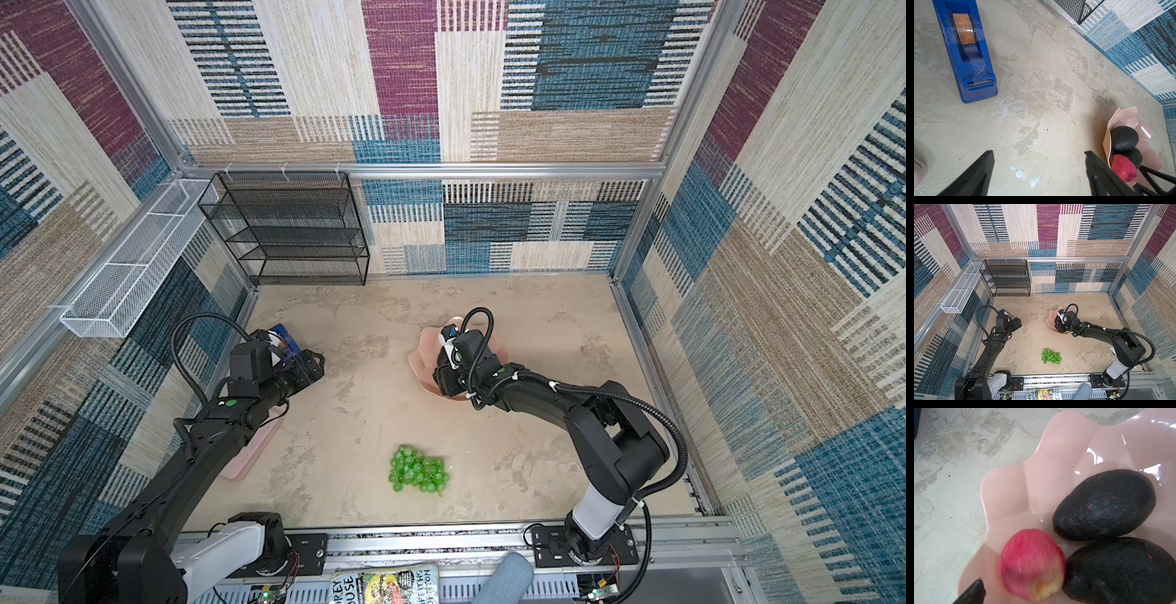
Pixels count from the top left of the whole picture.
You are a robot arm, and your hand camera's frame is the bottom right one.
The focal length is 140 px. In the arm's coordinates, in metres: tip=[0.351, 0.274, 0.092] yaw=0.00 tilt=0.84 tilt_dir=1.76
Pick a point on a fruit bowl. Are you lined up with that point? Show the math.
Fruit bowl: pixel (1056, 440)
Spot straight below the gripper: (1040, 586)
Offset right in the image ~ 0.020 m
Offset up in the image ~ 0.130 m
Image right, in the arm's axes = (cos(yaw), sin(yaw)) = (cos(0.00), sin(0.00)) = (1.000, 0.000)
Image up, in the arm's axes = (-sin(yaw), cos(yaw)) = (0.000, 1.000)
Move = offset right * image right + offset up * image up = 0.020 * (1.000, 0.000) + 0.130 * (0.000, 1.000) = (0.020, 0.130) m
Goal = tip + move = (0.351, 0.274) + (0.020, 0.130) = (0.371, 0.404) m
Distance to move = sqrt(0.020**2 + 0.130**2) = 0.132 m
Lined up (within 0.02 m)? 0.132 >= 0.02, so no
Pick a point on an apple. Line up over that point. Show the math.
Apple: pixel (1030, 563)
Spot straight below the gripper: (1040, 586)
Offset right in the image ~ -0.006 m
Offset up in the image ~ 0.015 m
Image right, in the arm's axes = (cos(yaw), sin(yaw)) = (cos(0.00), sin(0.00)) = (1.000, 0.000)
Image up, in the arm's axes = (-sin(yaw), cos(yaw)) = (0.000, 1.000)
Move = offset right * image right + offset up * image up = -0.006 * (1.000, 0.000) + 0.015 * (0.000, 1.000) = (-0.006, 0.015) m
Goal = tip + move = (0.351, 0.274) + (-0.006, 0.015) = (0.345, 0.289) m
Distance to move = sqrt((-0.006)**2 + 0.015**2) = 0.016 m
Lined up before moving (within 0.02 m)? 0.016 < 0.02, so yes
